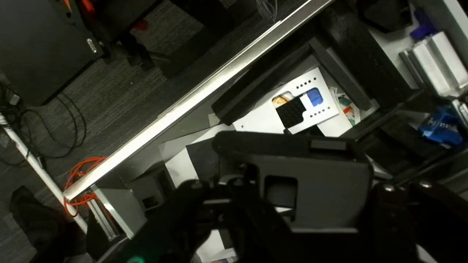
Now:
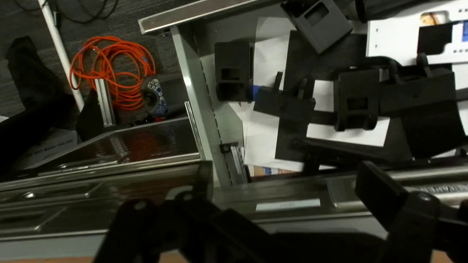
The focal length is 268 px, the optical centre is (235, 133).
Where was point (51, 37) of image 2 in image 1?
[41, 178]
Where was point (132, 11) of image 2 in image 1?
[101, 130]
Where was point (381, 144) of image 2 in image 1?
hidden
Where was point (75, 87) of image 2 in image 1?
[73, 214]
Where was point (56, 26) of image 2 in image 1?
[43, 167]
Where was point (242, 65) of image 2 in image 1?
[155, 190]
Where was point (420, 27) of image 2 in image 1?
[276, 108]
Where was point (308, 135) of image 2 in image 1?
hidden
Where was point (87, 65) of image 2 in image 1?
hidden
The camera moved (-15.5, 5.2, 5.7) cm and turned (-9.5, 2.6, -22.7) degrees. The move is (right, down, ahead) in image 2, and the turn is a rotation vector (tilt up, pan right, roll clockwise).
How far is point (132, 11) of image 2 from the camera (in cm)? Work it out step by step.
Same point in image 1: (101, 130)
Lens distortion: small
Without the rotation = (101, 130) rotated by (9.5, -2.6, 22.7) degrees = (102, 28)
Shift in x = 102 - 132 = -30 px
Pixels from centre = 102 - 235 = -133 px
Depth = (focal length * move right - pixels from centre * move ahead) / shift = (268 * (-15.5) - (-133) * 5.7) / (-30) = (-4154 - (-758.1)) / (-30) = -3395.9 / (-30) = 113.2 cm
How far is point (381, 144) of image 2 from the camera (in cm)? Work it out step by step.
Same point in image 1: hidden, so can't triangulate
Depth by eye: about 36.8 cm
